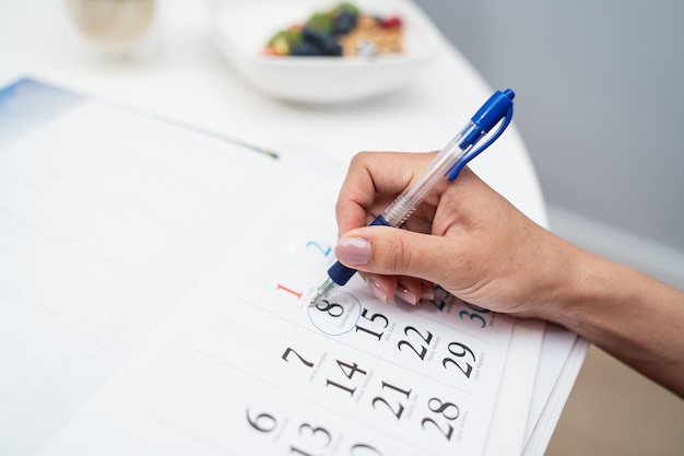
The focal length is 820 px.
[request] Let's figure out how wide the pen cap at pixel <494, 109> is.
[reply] ~0.01 m
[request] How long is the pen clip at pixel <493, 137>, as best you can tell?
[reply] ~0.05 m
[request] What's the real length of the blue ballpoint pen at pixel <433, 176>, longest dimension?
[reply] ~0.13 m
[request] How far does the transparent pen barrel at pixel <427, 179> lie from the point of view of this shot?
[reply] ~0.37 m
